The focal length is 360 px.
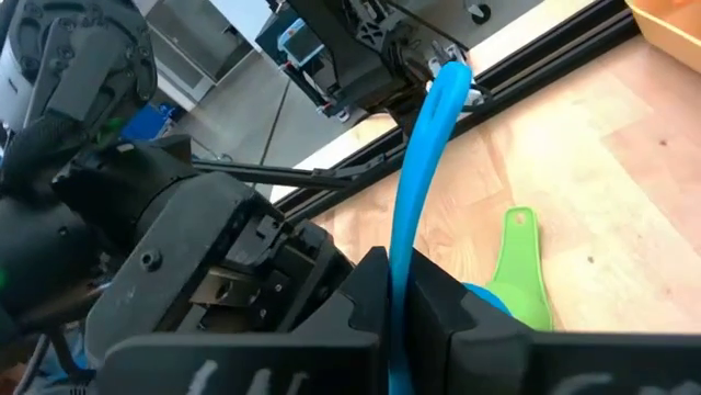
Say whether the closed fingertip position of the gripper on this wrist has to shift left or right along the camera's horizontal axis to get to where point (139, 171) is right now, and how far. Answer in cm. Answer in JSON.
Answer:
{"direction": "left", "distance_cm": 11.0}

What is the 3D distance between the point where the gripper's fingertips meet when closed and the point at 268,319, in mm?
54

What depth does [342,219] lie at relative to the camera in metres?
0.513

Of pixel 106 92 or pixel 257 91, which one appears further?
pixel 257 91

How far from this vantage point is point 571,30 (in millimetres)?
402

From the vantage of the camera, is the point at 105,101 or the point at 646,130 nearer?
the point at 105,101

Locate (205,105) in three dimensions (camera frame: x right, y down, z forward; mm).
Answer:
(-2155, -1392, 5210)

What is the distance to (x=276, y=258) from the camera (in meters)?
0.134

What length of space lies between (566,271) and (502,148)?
0.164 meters

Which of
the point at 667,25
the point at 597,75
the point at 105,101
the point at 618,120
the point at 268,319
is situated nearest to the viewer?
the point at 268,319

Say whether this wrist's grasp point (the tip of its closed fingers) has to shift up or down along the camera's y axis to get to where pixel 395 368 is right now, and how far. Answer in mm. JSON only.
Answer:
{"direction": "down", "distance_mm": 23}

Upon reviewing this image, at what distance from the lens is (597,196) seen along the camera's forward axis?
11.49 inches

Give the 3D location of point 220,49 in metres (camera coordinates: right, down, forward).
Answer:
(-1.846, -2.120, 4.976)

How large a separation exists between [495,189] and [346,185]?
0.717 ft

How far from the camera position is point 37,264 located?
0.448 ft

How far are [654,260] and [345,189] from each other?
1.183 ft

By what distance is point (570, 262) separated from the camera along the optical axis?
0.906 feet

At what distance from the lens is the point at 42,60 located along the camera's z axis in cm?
14.6

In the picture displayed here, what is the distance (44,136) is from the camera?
14.1 cm

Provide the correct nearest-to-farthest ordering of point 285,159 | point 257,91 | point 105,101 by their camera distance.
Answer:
point 105,101, point 285,159, point 257,91

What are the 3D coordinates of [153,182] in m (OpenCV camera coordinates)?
(-0.093, -0.008, 0.165)

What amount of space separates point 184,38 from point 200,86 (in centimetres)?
63.9

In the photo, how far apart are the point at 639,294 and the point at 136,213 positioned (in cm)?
30.5

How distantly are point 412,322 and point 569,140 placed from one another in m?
0.339

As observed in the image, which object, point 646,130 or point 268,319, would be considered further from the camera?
point 646,130

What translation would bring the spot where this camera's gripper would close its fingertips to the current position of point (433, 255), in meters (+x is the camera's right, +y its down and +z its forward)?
(0.074, 0.038, 0.259)

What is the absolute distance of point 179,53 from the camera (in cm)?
487.5
